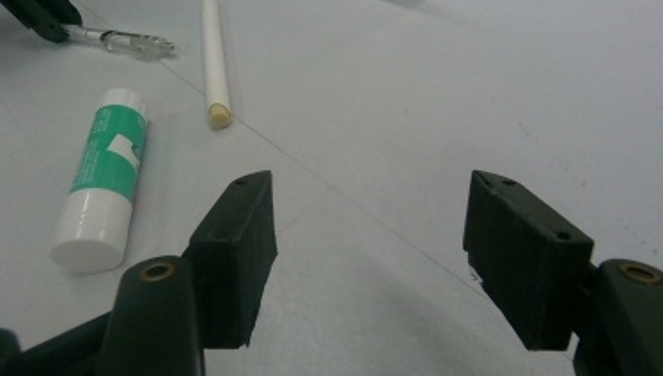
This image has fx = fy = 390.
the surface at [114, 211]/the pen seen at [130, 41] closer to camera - the surface at [114, 211]
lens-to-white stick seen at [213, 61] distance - 24 centimeters
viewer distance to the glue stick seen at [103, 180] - 17 centimeters
